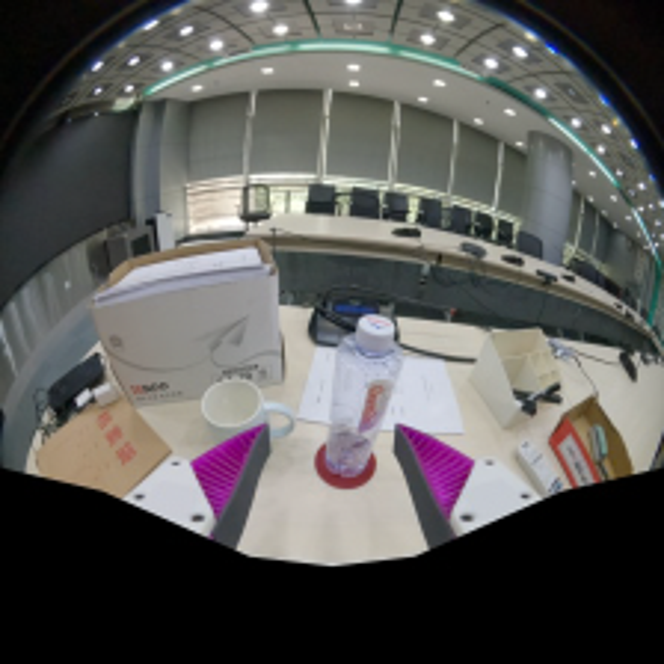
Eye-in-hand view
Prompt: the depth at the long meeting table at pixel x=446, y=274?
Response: Roughly 1870 millimetres.

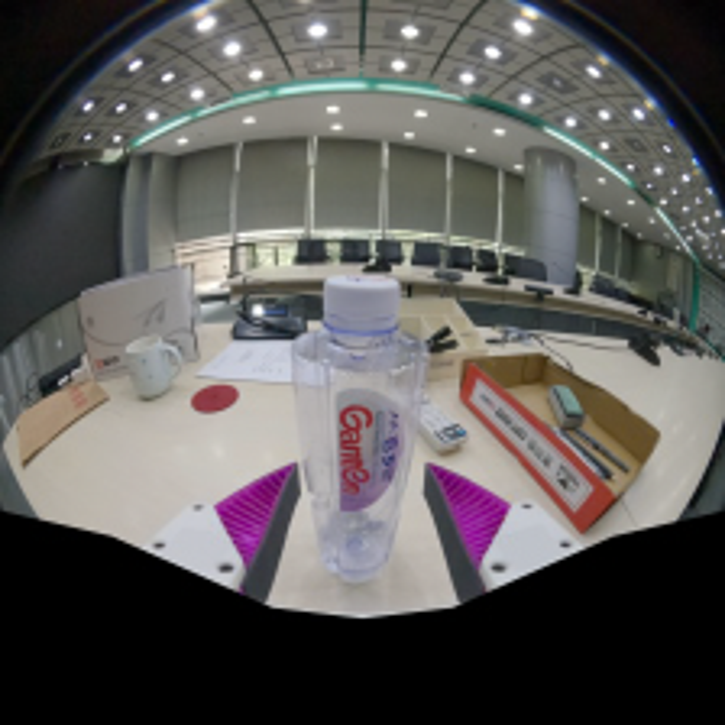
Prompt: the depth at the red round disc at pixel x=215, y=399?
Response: Roughly 439 millimetres.

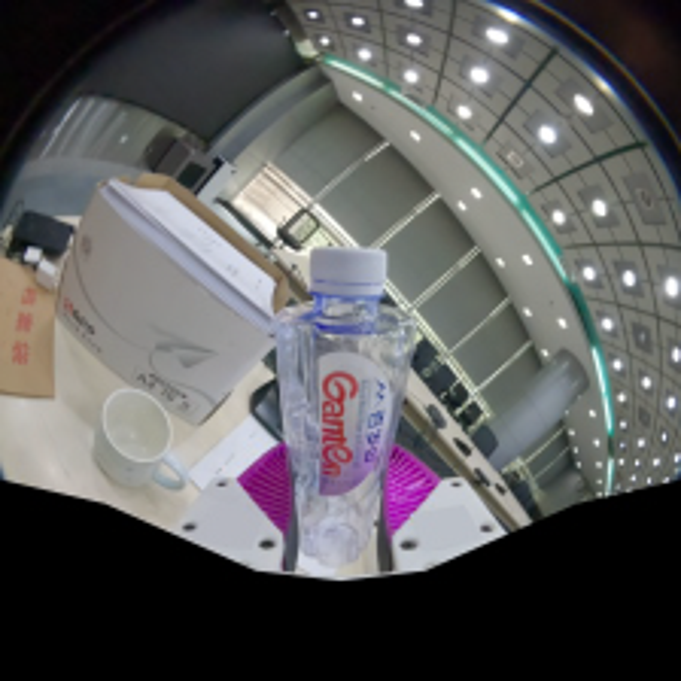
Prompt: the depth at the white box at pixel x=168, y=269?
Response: Roughly 222 millimetres.

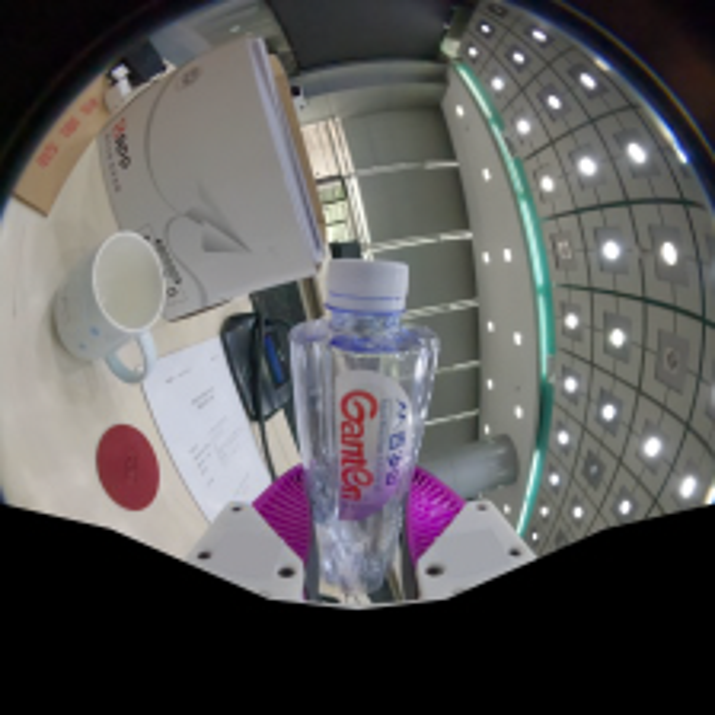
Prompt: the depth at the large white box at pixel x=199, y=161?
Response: Roughly 177 millimetres.

